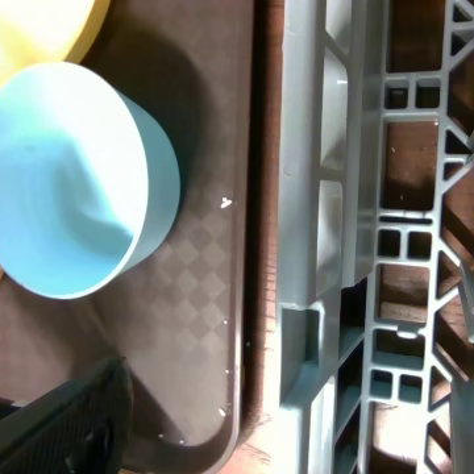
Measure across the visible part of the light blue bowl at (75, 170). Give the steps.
Actual span ~ 11.8 cm
Edges: (5, 83), (128, 268)
Apparent span = sqrt((128 - 5)**2 + (268 - 83)**2) = 222 px
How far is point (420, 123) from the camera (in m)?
0.20
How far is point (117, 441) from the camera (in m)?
0.09
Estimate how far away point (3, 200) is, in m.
0.25
